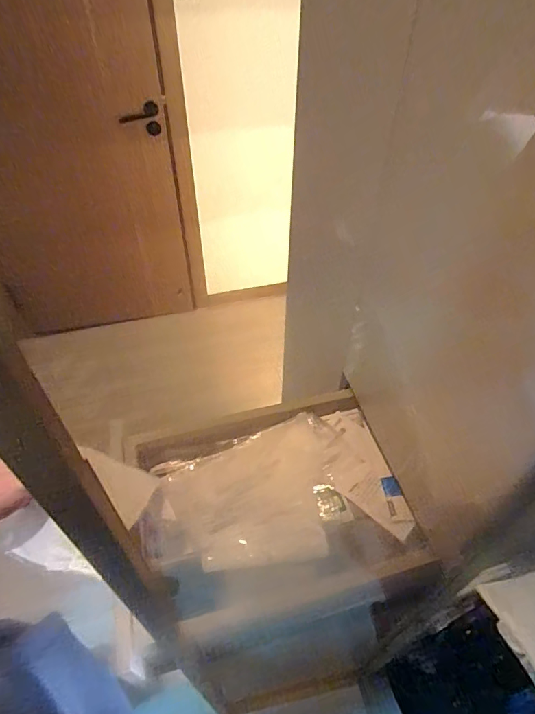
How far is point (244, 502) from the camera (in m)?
0.66
